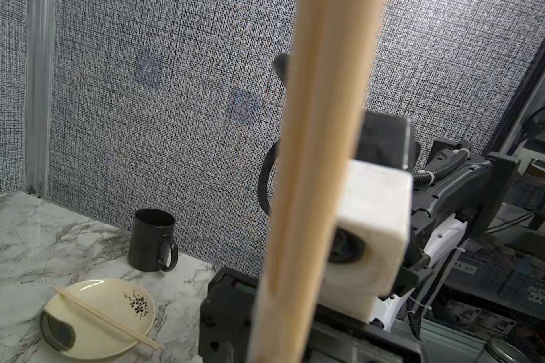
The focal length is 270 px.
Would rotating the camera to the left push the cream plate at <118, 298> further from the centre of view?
No

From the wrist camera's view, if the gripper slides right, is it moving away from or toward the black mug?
Away from

